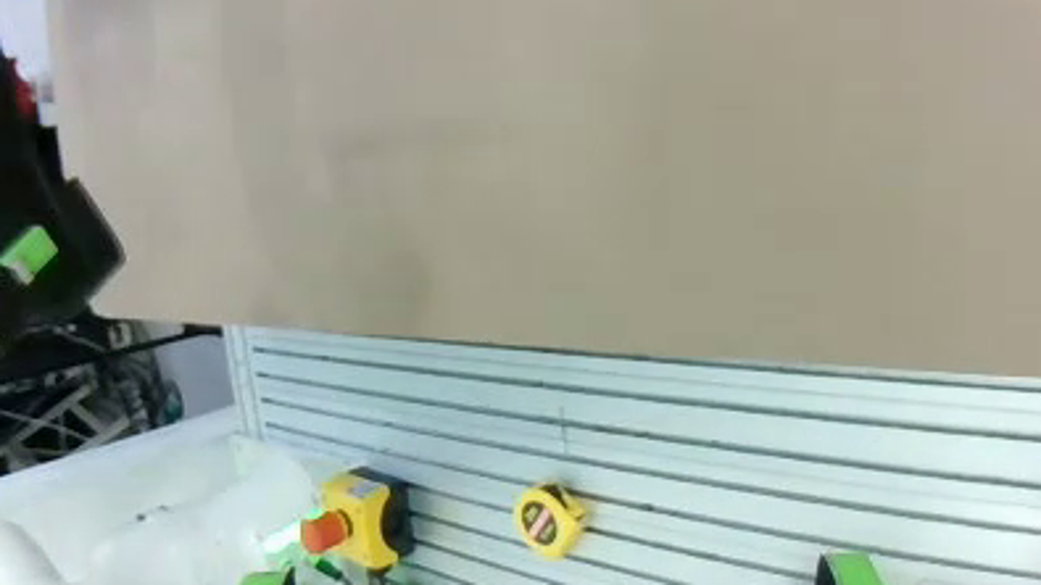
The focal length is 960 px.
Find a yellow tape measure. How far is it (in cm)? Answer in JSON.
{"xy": [546, 515], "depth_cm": 78.0}
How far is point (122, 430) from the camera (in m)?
3.386
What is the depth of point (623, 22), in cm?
48.6
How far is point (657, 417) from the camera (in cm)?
70.6
